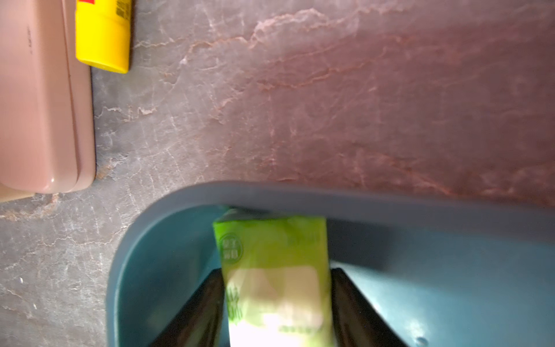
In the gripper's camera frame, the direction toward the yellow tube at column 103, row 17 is up.
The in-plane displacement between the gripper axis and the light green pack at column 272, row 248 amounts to 1mm to the left and 22mm up.
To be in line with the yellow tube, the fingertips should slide 100mm to the left.
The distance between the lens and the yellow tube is 112mm.
